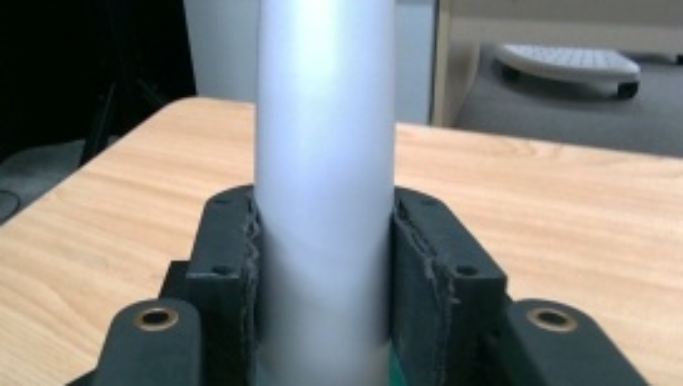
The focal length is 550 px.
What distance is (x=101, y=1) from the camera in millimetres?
1128

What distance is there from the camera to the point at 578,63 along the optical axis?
1.705m

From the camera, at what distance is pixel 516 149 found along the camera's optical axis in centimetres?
38.2

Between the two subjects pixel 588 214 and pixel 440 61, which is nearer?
pixel 588 214

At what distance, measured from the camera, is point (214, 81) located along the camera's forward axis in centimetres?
152.3

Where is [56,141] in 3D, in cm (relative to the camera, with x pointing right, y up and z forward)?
(-74.6, 13.5, 134.7)

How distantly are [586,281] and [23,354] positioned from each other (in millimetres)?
273

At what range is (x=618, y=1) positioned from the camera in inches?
45.88

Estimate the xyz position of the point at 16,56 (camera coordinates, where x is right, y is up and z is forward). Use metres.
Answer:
(-0.750, 0.317, 1.176)

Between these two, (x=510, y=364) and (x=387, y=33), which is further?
(x=387, y=33)

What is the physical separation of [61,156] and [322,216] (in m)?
1.576

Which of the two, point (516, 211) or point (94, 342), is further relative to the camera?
point (516, 211)

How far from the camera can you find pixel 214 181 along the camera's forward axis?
1.188ft

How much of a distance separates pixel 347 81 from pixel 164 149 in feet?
1.117

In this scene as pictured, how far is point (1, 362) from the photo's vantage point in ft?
0.788

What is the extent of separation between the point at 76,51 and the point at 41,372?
1.242 metres

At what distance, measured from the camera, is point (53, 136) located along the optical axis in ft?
4.395
